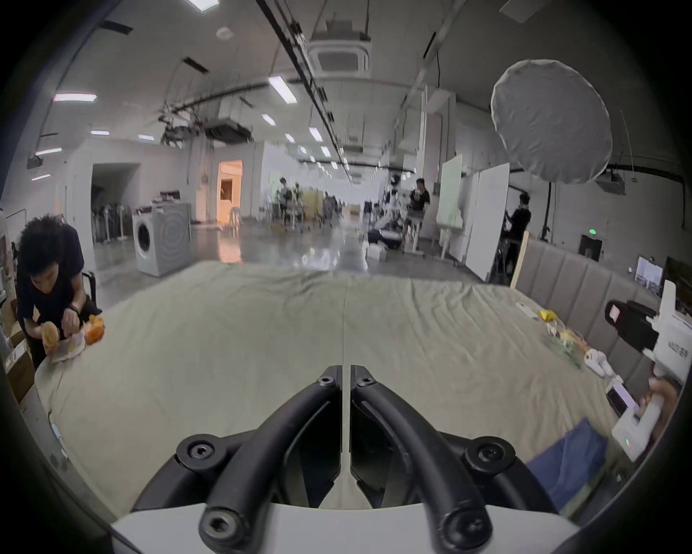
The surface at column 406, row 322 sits 64cm from the camera.
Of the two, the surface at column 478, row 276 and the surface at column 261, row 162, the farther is the surface at column 261, row 162.
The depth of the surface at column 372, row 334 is 56cm.
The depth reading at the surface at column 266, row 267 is 102cm.
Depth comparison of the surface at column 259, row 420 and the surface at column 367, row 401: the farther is the surface at column 259, row 420.
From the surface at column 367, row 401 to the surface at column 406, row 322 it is 60cm.
